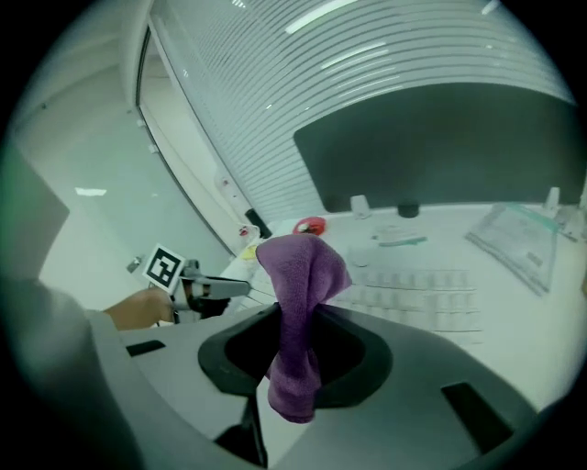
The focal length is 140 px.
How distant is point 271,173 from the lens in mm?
481

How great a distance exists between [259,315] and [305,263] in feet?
0.160

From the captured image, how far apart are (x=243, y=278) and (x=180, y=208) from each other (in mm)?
1350

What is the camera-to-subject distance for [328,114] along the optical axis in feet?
0.740

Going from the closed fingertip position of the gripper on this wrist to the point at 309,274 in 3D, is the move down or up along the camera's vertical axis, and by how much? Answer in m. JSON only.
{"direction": "up", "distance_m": 0.022}

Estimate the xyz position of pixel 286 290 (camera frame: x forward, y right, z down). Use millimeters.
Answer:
(97, -6, 41)

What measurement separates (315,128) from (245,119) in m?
0.285

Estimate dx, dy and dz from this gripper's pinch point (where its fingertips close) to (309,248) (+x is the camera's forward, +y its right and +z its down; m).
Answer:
(0.003, 0.019, -0.042)

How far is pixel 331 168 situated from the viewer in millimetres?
307

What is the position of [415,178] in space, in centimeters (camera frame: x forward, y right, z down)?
(22.3, 25.1, -11.6)

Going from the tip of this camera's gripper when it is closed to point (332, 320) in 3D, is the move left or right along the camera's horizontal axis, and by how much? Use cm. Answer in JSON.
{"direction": "right", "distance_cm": 2.9}

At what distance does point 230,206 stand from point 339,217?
1670 millimetres

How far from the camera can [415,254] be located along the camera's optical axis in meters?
0.188

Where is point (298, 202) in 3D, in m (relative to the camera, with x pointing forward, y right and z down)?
(0.502, 0.016, -0.117)

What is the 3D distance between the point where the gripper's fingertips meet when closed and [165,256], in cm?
23.0

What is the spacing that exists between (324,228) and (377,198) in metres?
0.152

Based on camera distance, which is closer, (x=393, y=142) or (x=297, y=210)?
(x=393, y=142)

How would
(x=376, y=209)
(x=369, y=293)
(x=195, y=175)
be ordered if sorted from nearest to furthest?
(x=369, y=293) < (x=376, y=209) < (x=195, y=175)

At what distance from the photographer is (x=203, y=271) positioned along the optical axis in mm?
1317

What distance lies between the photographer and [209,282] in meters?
0.212

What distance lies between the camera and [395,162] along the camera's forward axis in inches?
8.89

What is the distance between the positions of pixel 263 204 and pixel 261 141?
26.9 centimetres

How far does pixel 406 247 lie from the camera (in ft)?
0.681

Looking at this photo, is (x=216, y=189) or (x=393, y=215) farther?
(x=216, y=189)

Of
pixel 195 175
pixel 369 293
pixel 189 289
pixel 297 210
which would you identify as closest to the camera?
pixel 369 293

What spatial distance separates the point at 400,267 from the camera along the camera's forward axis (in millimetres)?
188

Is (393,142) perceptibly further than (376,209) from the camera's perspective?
No
